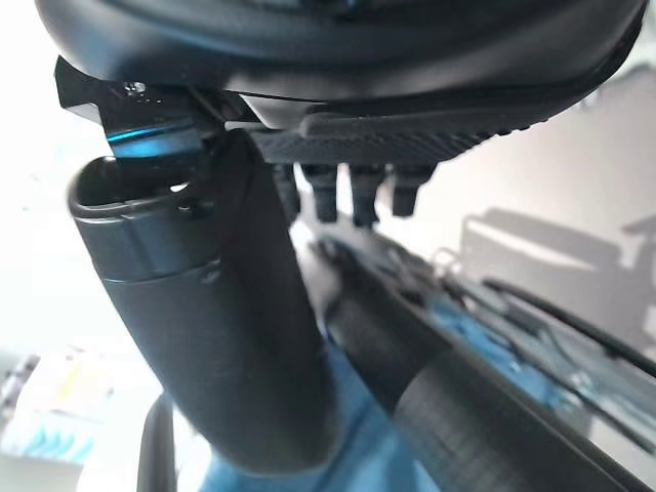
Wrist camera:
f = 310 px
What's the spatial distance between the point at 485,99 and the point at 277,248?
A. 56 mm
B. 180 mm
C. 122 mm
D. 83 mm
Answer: A
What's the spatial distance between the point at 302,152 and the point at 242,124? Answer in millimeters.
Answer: 20 mm
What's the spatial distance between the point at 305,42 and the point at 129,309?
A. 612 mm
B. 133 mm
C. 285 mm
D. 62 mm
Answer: D
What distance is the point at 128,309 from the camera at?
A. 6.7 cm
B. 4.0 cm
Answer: A
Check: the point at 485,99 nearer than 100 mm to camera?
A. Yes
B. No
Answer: A
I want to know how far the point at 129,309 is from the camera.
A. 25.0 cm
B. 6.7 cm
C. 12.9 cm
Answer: B
